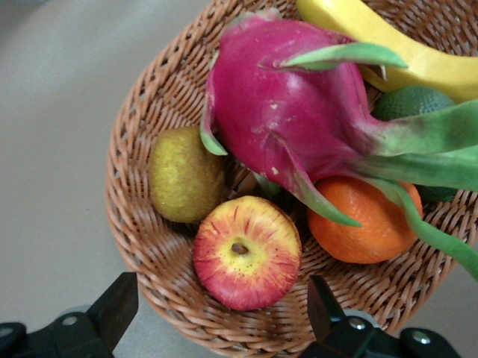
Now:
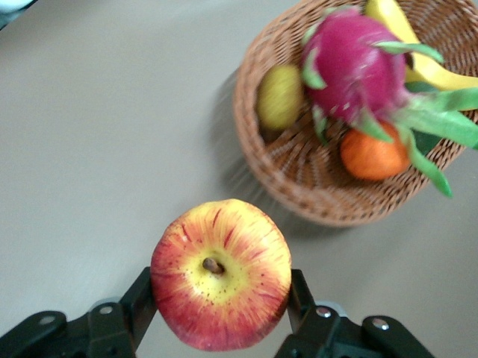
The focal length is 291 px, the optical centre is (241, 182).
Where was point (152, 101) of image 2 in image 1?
[40, 210]
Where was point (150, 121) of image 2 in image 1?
[41, 237]
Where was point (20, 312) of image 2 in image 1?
out of view
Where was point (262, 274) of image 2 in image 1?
moved
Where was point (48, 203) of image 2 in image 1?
out of view
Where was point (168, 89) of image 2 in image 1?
[58, 189]
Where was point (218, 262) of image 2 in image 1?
moved
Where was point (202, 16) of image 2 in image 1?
[87, 83]
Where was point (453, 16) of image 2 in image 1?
out of view
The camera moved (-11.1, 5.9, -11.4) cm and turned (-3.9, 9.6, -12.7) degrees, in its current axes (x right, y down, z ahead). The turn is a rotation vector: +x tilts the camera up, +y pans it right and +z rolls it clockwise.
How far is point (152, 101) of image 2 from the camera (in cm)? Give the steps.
In image 1: (40, 210)
Lens distortion: small
With the camera's turn undone = (40, 210) rotated by (3.9, -9.6, 12.7) degrees = (-41, 135)
Parallax in x = -41 - 152 = -193 px
Pixels from centre = -41 - 241 = -282 px
Depth = (focal length × move right - pixels from centre × move ahead) / parallax = (291 × (-11.1) - (-282) × (-11.4)) / (-193) = (-3230.1 - 3214.8) / (-193) = -6444.9 / (-193) = 33.4 cm
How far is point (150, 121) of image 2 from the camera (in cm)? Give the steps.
In image 1: (41, 237)
Lens distortion: small
With the camera's turn undone = (41, 237) rotated by (3.9, -9.6, 12.7) degrees = (-46, 166)
Parallax in x = -46 - 150 = -196 px
Pixels from centre = -46 - 241 = -287 px
Depth = (focal length × move right - pixels from centre × move ahead) / parallax = (291 × (-11.1) - (-287) × (-11.4)) / (-196) = (-3230.1 - 3271.8) / (-196) = -6501.9 / (-196) = 33.2 cm
